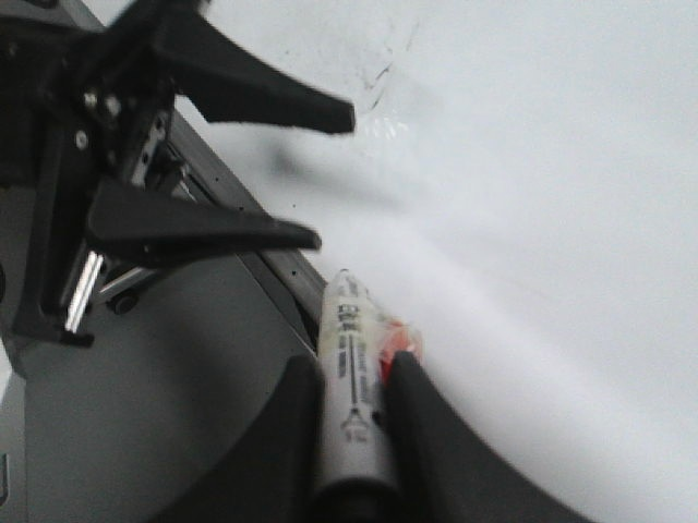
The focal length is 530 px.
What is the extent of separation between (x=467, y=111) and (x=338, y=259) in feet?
0.340

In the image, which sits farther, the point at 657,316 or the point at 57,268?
the point at 657,316

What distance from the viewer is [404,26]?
27.4 centimetres

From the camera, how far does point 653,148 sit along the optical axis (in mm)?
202

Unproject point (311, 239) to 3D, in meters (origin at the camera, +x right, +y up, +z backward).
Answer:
(-0.015, 0.004, -0.192)

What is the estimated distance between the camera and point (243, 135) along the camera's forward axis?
0.353 m

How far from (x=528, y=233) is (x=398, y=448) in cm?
16.1

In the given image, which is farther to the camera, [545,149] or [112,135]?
[545,149]

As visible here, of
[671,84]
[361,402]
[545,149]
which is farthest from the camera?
[545,149]

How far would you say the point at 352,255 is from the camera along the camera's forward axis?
29.0 cm

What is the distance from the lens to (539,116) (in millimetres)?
229

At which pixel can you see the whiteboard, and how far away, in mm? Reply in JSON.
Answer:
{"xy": [522, 162], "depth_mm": 233}

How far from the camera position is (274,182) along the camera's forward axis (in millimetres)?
332

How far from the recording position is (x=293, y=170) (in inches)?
12.64

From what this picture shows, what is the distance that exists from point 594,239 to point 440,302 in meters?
0.075

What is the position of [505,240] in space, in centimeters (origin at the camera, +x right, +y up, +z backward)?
(6.7, 0.4, -23.6)

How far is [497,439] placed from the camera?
9.27 inches

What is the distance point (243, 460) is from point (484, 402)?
0.604ft
